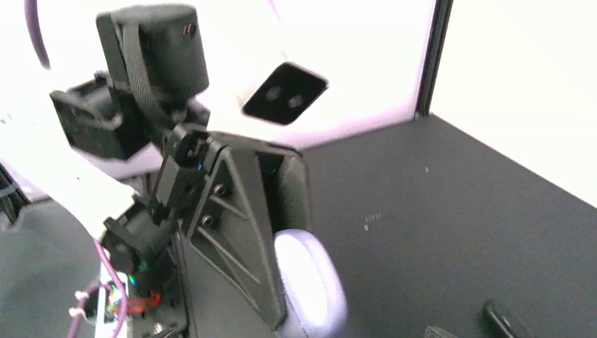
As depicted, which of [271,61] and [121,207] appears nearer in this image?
[271,61]

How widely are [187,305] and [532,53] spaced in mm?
776

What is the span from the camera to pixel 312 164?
0.73 metres

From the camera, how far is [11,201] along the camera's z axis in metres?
0.60

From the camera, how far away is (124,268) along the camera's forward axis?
16.01 inches

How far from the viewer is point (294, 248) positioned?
16.8 centimetres

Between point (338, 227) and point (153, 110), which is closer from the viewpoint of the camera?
point (153, 110)

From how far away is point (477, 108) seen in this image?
0.79m

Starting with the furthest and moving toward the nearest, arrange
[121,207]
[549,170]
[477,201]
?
1. [549,170]
2. [477,201]
3. [121,207]

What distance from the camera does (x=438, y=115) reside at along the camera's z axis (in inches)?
35.80

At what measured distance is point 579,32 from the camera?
1.827 feet

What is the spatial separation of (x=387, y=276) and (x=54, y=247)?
568 mm

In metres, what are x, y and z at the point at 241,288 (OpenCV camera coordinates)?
(-0.030, 0.064, 0.170)

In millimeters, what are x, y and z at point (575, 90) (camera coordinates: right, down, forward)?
(503, -142, 585)

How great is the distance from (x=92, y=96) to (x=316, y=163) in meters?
0.52

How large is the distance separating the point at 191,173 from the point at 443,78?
33.64 inches

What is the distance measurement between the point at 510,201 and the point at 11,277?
0.88m

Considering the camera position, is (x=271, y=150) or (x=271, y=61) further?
(x=271, y=150)

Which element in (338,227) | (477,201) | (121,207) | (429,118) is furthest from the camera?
(429,118)

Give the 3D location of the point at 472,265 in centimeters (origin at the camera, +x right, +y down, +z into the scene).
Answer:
(26.9, 15.0, 49.9)

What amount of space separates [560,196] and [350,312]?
0.48 metres

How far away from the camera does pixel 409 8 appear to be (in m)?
0.77

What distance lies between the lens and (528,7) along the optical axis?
620mm
